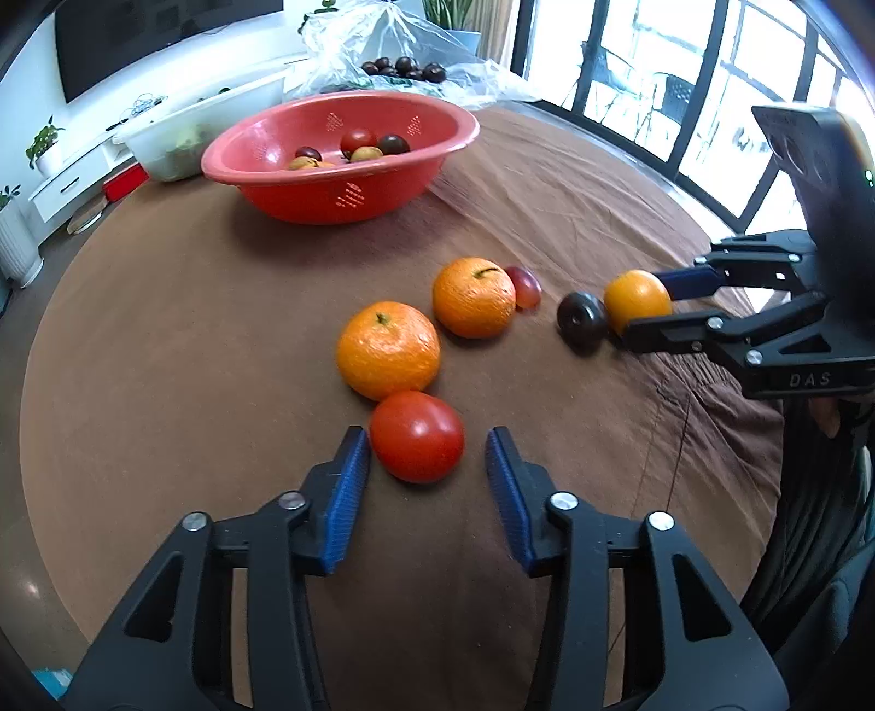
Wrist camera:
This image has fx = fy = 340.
Query: If a horizontal line swept up the image from its bottom edge, which would it touch first, the tomato at (417, 436) or the red grape at (525, 286)?
a) the red grape
b) the tomato
Result: b
Query: Treated as a south-up map, would the red grape at (525, 286) lie to the south of the tomato at (417, 436)?
a) no
b) yes
Result: b
Query: Moving straight from the camera at a steady speed, which of the tomato at (417, 436) or the red grape at (525, 286) would be reached later?
a) the tomato
b) the red grape
Result: b
Query: A rope from the camera is just long enough to reach the red grape at (525, 286). Would it reach the tomato at (417, 436) too?
a) no
b) yes
Result: b
